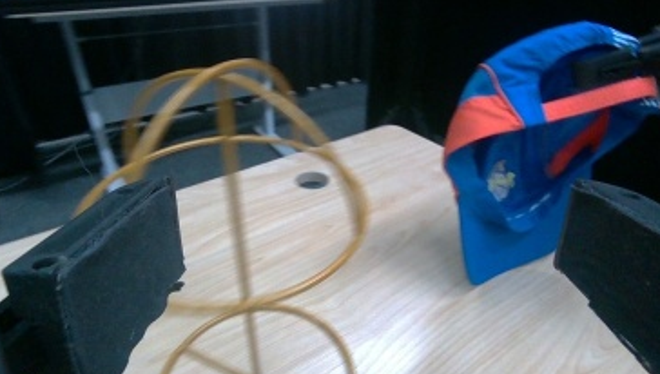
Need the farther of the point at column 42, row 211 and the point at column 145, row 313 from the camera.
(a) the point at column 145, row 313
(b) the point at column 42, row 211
b
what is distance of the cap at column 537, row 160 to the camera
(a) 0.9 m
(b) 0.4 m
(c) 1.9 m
b
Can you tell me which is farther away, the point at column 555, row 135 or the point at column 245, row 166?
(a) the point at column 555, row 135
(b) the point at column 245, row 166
b
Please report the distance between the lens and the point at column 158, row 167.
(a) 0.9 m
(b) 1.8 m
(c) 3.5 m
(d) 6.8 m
b
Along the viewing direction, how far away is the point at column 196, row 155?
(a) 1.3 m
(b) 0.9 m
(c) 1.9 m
c
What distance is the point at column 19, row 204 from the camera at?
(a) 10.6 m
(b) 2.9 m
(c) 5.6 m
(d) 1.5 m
d
